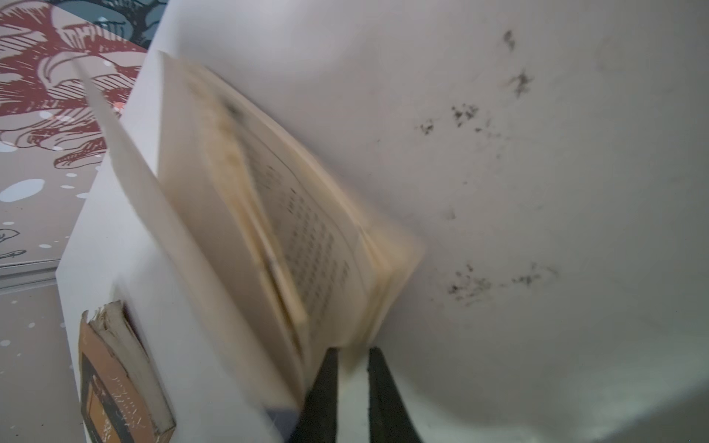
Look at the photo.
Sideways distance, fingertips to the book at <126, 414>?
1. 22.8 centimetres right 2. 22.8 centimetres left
2

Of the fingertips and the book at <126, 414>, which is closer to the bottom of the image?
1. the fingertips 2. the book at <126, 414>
2

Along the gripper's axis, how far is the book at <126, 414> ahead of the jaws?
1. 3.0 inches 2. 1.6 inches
1

